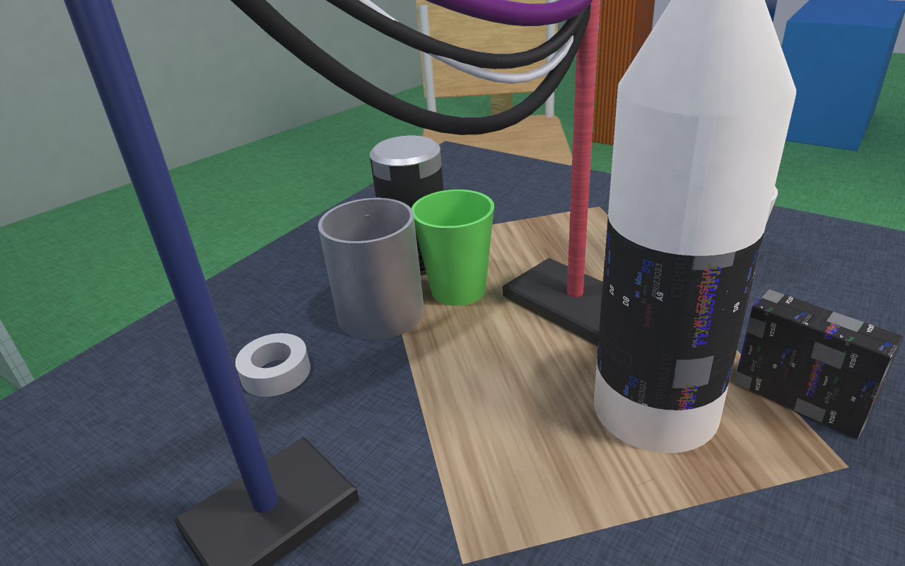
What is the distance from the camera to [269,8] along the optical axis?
11.07 inches

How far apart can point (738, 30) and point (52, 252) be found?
2772mm

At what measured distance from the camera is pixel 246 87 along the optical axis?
324.8 centimetres

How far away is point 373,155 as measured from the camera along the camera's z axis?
58.4 cm

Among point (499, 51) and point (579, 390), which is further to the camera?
point (499, 51)

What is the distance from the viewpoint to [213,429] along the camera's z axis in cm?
47.6

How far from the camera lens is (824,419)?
1.439 ft

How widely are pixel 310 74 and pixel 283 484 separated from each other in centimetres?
338.0

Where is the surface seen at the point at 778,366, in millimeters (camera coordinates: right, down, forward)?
(227, 58, 445)

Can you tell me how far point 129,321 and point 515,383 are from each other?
1.91 metres

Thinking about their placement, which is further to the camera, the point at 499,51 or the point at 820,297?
the point at 499,51

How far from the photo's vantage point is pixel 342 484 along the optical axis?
406 mm

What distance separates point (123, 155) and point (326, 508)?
23.8 centimetres

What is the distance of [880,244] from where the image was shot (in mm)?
625

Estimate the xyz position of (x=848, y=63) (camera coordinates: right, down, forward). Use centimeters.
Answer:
(163.6, -90.7, 263.7)

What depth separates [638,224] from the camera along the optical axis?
1.153 feet

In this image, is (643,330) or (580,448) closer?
(643,330)
